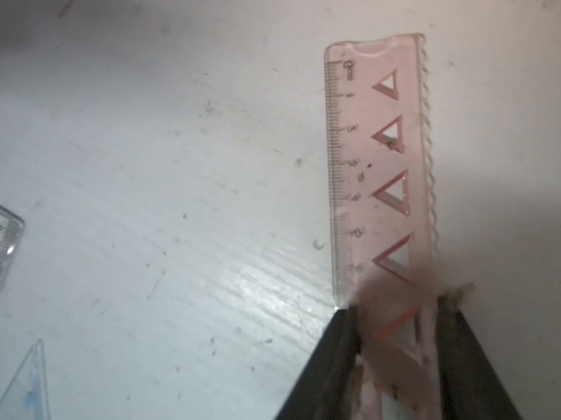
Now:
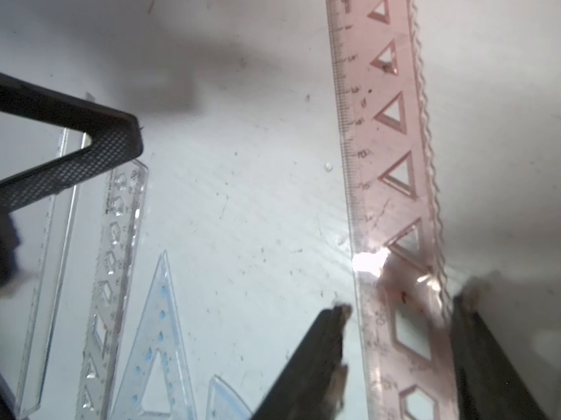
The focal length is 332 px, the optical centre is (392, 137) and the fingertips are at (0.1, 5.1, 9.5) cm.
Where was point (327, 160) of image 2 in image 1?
[316, 236]
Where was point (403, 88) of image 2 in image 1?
[409, 167]
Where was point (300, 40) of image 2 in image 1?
[295, 96]
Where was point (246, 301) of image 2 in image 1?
[177, 407]
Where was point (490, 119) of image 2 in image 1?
[501, 210]
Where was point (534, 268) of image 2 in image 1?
[542, 361]
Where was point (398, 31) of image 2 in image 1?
[406, 109]
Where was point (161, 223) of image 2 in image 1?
[38, 300]
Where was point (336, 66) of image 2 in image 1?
[332, 134]
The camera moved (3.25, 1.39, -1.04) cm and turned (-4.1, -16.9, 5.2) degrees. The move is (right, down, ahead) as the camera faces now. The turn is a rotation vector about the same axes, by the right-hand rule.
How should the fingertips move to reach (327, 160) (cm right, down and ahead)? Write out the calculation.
Match in image 1: (316, 236)
Lens distortion: small
Corrected for the turn = (316, 236) rotated by (4.1, 16.9, -5.2) degrees = (423, 211)
Disparity in x = 423 - 327 = 96 px
Pixels from centre = 423 - 392 = 31 px
Depth = (focal length * move right - pixels from centre * move ahead) / disparity = (332 * 3.25 - 31 * (-1.04)) / 96 = (1079 - (-32.24)) / 96 = 1111.24 / 96 = 11.6 cm
Right of the camera = (x - centre x) * depth / focal length = (327 - 392) * 11.6 / 332 = -2.3 cm
Down from the camera = (y - centre y) * depth / focal length = (160 - 137) * 11.6 / 332 = 0.8 cm
Offset = (right, down, depth) - fingertips = (-2.3, 0.8, 11.6) - (0.1, 5.1, 9.5) = (-2.4, -4.3, 2.1) cm
Between the fingers? no
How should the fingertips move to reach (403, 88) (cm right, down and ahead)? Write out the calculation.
Match in image 1: (409, 167)
Lens distortion: small
Corrected for the turn = (409, 167) rotated by (4.1, 16.9, -5.2) degrees = (513, 138)
Disparity in x = 513 - 403 = 110 px
Pixels from centre = 513 - 392 = 121 px
Depth = (focal length * move right - pixels from centre * move ahead) / disparity = (332 * 3.25 - 121 * (-1.04)) / 110 = (1079 - (-125.84)) / 110 = 1204.84 / 110 = 11.0 cm
Right of the camera = (x - centre x) * depth / focal length = (403 - 392) * 11.0 / 332 = 0.4 cm
Down from the camera = (y - centre y) * depth / focal length = (88 - 137) * 11.0 / 332 = -1.6 cm
Offset = (right, down, depth) - fingertips = (0.4, -1.6, 11.0) - (0.1, 5.1, 9.5) = (0.3, -6.7, 1.5) cm
Between the fingers? no
